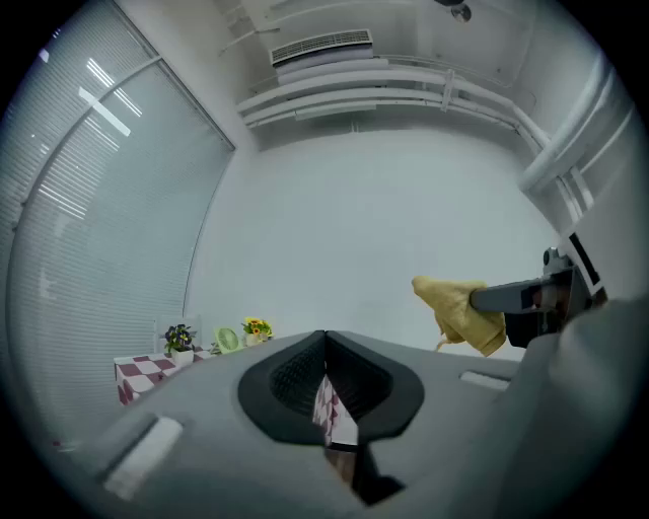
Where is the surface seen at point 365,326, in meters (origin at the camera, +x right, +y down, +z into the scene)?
(0.234, 0.393, 0.812)

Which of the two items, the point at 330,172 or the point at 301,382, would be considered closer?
the point at 301,382

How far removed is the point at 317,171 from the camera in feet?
3.82

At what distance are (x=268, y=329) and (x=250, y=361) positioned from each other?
91.8 cm

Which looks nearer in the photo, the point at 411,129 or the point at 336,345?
the point at 336,345

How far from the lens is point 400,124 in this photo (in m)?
1.17

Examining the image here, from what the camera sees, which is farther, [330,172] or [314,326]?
[330,172]

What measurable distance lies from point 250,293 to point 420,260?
1.13 m

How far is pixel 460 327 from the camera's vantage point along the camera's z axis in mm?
147

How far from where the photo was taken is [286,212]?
1.12m

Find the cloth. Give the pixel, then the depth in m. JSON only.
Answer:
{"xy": [461, 310], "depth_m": 0.150}

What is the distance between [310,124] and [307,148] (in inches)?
19.26

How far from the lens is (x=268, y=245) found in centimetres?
107.5

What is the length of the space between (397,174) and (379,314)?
3.292 feet

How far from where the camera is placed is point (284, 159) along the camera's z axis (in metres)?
1.30

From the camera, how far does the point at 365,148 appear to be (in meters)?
1.14

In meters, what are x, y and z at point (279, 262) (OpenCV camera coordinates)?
(-0.307, 0.027, 1.022)

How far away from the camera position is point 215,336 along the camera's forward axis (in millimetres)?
531
